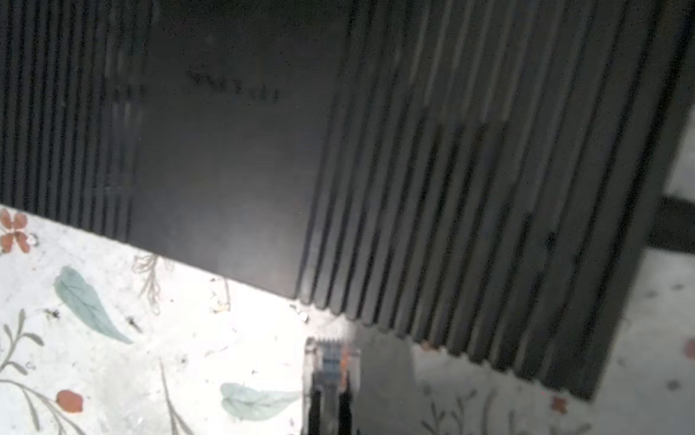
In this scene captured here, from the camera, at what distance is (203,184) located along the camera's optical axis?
0.093 m

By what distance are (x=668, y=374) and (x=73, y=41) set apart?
5.89 inches

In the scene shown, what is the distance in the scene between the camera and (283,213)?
3.52 inches

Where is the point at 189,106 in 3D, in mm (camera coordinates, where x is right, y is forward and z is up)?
(-36, 89, 23)

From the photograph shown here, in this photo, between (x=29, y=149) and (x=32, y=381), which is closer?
(x=29, y=149)

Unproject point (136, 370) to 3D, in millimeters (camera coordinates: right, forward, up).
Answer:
(-64, 116, -43)

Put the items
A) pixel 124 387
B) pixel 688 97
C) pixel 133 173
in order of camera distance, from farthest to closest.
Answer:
pixel 124 387, pixel 133 173, pixel 688 97

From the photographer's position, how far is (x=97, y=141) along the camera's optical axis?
0.322 ft

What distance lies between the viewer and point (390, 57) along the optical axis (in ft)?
0.261

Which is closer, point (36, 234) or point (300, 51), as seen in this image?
point (300, 51)

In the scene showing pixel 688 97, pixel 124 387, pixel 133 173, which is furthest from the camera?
pixel 124 387

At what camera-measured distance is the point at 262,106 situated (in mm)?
85

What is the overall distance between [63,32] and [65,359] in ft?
0.299

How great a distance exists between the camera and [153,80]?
9.0 cm

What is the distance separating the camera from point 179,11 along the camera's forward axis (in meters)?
0.087

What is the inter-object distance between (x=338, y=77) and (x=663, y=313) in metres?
0.079

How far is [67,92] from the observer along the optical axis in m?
0.098

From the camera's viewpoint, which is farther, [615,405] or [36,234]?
[36,234]

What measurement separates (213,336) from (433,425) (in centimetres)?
6.2

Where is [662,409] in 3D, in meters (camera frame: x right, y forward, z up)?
(0.065, 0.084, -0.037)

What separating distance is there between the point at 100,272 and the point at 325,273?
2.90 inches

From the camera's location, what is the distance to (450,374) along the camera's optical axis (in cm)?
9.4

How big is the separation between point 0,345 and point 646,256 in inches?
7.36
